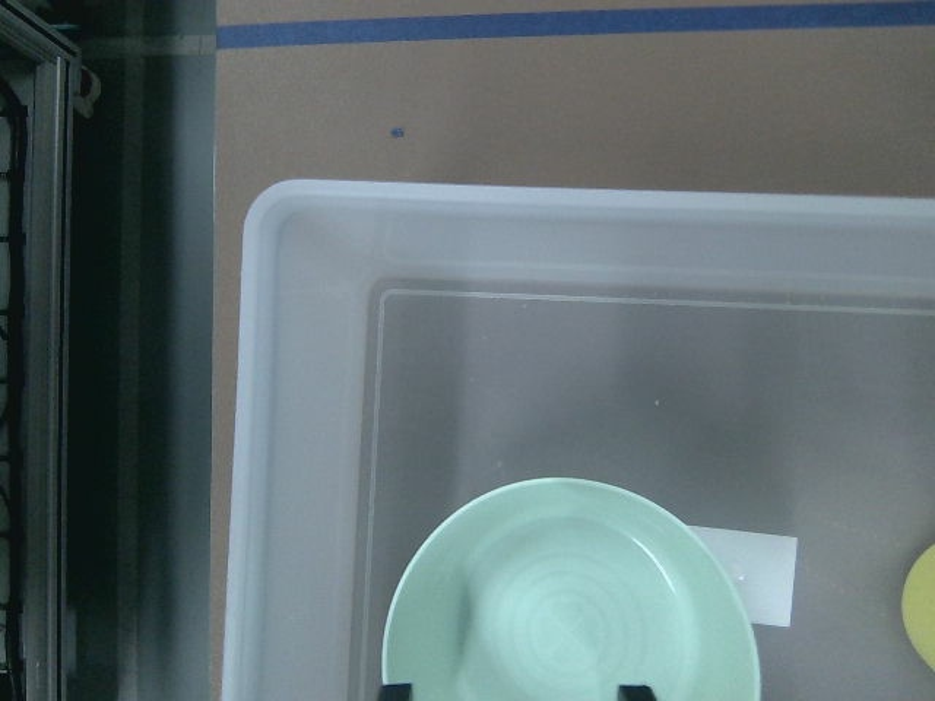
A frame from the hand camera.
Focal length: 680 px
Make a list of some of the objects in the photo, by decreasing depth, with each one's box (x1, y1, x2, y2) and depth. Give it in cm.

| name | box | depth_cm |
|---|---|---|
| clear plastic bin | [224, 181, 935, 701] | 27.8 |
| light green plate | [383, 478, 760, 701] | 26.4 |
| white paper piece | [692, 526, 798, 627] | 26.4 |
| yellow round object | [901, 545, 935, 670] | 25.6 |

